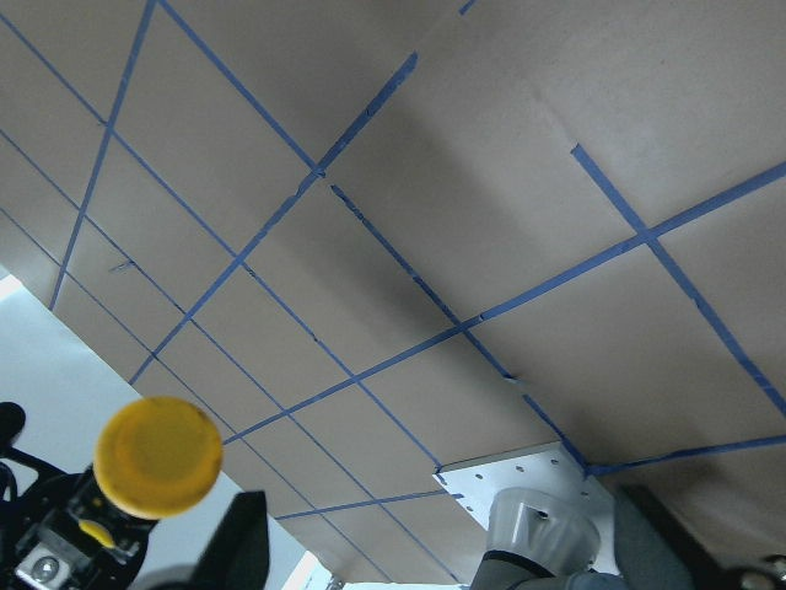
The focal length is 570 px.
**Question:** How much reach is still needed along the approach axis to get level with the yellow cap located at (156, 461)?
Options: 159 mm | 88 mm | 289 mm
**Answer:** 88 mm

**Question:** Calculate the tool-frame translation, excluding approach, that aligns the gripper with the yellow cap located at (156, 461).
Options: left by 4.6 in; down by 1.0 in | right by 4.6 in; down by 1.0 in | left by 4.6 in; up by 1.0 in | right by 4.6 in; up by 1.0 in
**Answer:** left by 4.6 in; down by 1.0 in

